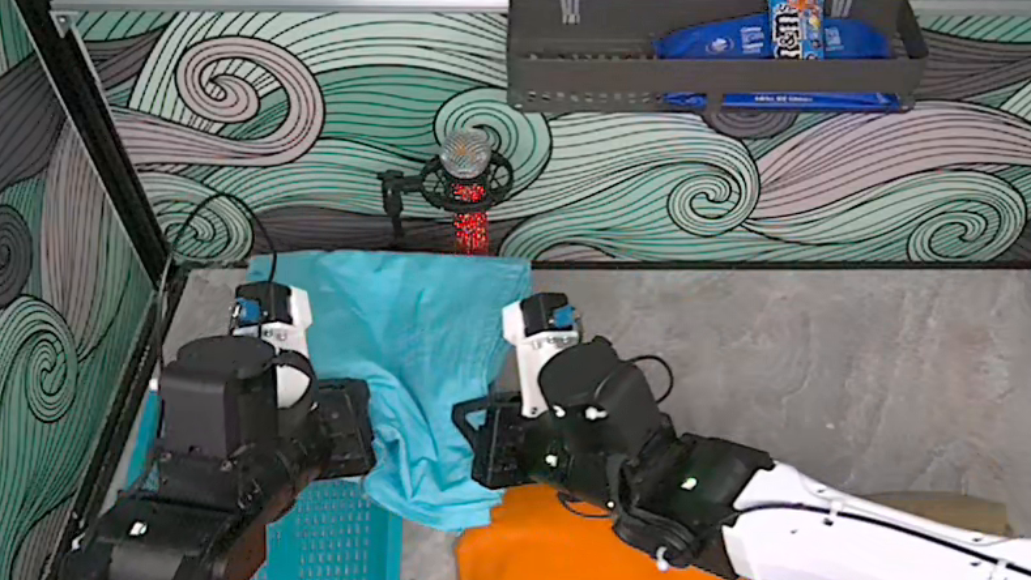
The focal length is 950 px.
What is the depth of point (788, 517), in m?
0.57
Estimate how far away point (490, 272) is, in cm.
88.3
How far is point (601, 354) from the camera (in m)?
0.63
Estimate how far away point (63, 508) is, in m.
1.05
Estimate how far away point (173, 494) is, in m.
0.56
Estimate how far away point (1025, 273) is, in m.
1.24
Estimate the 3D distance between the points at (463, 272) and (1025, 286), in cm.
76.9
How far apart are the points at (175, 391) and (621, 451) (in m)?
0.27
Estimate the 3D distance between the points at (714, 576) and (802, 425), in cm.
50.4
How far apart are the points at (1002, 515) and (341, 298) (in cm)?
68.6
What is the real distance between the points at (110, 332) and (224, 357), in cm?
69.8
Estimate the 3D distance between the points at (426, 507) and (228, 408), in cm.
26.8
